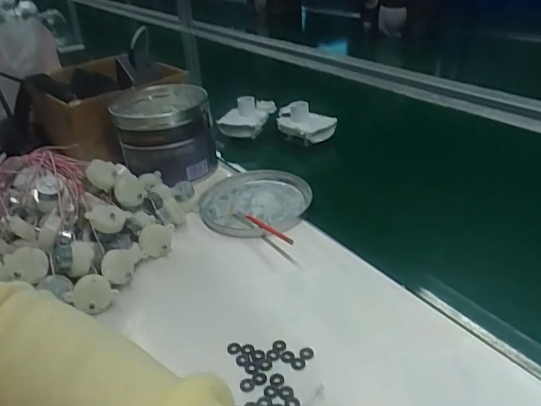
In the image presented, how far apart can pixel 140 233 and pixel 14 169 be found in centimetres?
13.5

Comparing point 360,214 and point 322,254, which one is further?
point 360,214

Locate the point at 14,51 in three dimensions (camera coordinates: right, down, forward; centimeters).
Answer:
(-38.4, -22.7, 67.9)

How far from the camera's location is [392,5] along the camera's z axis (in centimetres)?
130.9

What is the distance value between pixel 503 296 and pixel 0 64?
1013mm

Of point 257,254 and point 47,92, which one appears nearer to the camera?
point 257,254

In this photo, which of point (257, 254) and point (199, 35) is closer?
point (257, 254)

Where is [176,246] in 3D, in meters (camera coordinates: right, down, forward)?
(-0.103, 0.048, 0.505)

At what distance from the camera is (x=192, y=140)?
57.8 centimetres

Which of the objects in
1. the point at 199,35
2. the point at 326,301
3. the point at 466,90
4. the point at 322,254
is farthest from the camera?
the point at 199,35

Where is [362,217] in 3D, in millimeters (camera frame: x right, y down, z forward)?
(243, 40, 1221)

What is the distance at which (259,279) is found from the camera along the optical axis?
1.459 ft

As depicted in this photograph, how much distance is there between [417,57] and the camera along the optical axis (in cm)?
150.9

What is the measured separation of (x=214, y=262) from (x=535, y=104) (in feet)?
2.10

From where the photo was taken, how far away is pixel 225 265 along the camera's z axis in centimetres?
46.8

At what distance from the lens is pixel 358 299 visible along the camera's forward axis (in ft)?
1.32

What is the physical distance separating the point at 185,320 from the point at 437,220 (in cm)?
83.4

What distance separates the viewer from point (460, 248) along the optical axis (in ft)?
3.49

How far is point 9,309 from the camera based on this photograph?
25.8 centimetres

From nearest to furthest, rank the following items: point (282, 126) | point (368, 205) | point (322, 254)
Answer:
point (322, 254) < point (282, 126) < point (368, 205)

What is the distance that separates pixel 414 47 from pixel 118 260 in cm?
131.8

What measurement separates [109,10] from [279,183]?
231.5cm

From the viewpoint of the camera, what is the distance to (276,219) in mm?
517
